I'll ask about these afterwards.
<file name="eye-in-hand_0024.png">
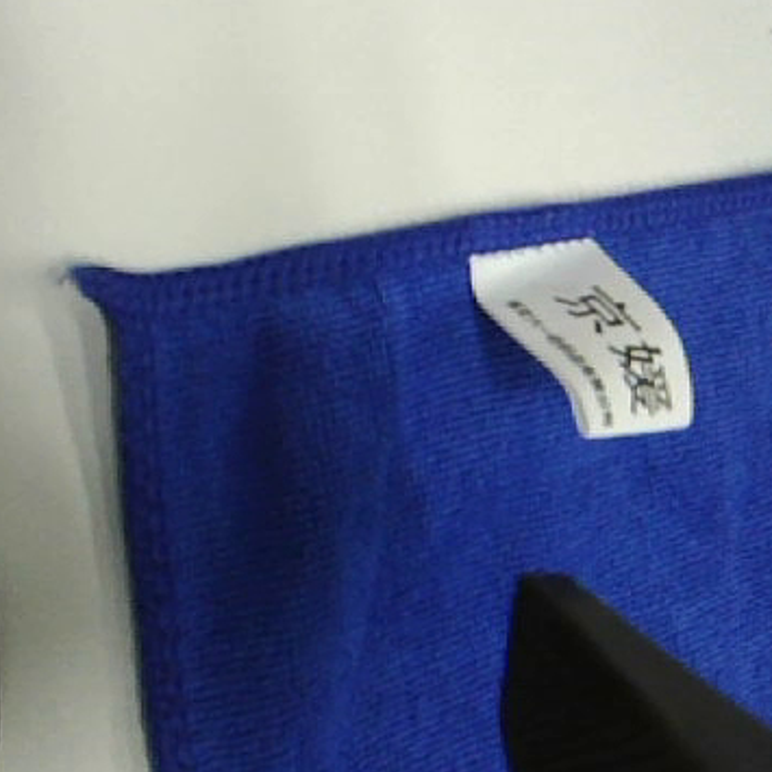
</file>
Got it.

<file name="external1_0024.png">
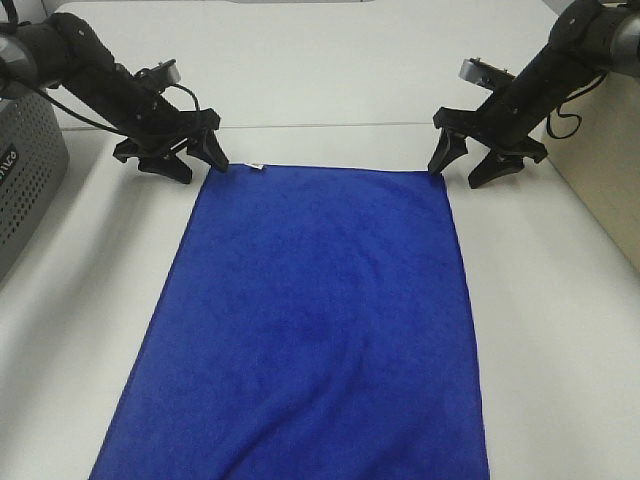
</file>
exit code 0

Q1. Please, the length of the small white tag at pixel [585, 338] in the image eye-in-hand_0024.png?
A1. It's 1.3 in long.

